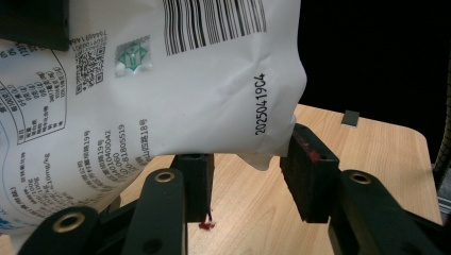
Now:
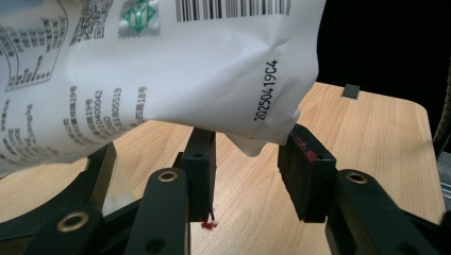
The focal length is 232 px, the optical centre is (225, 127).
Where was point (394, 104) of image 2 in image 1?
[393, 132]
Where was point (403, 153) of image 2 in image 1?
[403, 185]
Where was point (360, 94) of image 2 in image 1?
[359, 120]
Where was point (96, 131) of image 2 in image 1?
moved
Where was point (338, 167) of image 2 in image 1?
hidden
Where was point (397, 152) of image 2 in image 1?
[397, 184]
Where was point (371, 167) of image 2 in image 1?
hidden
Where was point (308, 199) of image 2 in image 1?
on the gripper
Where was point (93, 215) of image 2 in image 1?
on the gripper
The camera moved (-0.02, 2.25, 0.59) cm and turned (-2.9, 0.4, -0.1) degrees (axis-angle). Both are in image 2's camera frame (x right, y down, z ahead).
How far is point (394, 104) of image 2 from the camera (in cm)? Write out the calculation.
Match in image 1: (393, 132)
Lens distortion: small
With the camera's turn undone = (393, 132) rotated by (2.9, -0.4, 0.1) degrees = (391, 121)
Parallax in y = 121 - 104 = 17 px
Pixels from centre = 121 - 127 = -6 px
Depth = (focal length × move down - pixels from centre × move ahead) / parallax = (232 × 2.25 - (-6) × 0.59) / 17 = (522 - (-3.54)) / 17 = 525.54 / 17 = 30.9 cm
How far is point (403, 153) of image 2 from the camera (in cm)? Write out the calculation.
Match in image 1: (403, 185)
Lens distortion: small
With the camera's turn undone = (403, 185) rotated by (2.9, -0.4, 0.1) degrees = (398, 173)
Parallax in y = 173 - 153 = 20 px
Pixels from centre = 173 - 127 = 46 px
Depth = (focal length × move down - pixels from centre × move ahead) / parallax = (232 × 2.25 - 46 × 0.59) / 20 = (522 - 27.14) / 20 = 494.86 / 20 = 24.7 cm
